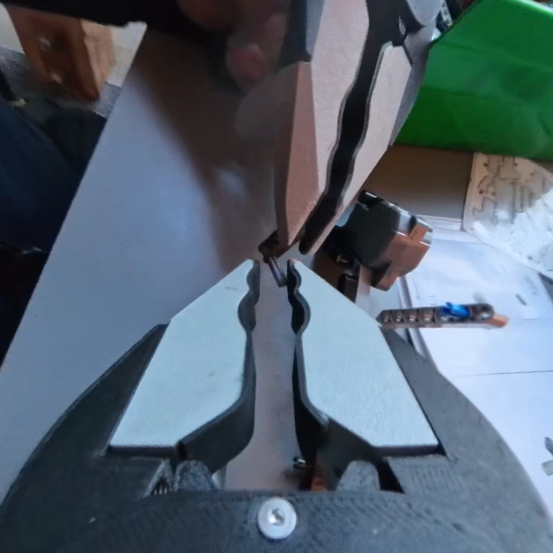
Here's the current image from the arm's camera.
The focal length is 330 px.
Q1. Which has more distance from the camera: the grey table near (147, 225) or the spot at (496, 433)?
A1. the grey table near (147, 225)

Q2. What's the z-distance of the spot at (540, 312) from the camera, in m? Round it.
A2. roughly 0.23 m

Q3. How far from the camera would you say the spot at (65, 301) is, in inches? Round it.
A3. roughly 6 in

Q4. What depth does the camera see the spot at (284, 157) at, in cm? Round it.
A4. roughly 13 cm

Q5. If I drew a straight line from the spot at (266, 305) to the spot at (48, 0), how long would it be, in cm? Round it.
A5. roughly 35 cm

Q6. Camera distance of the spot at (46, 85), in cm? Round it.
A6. roughly 100 cm

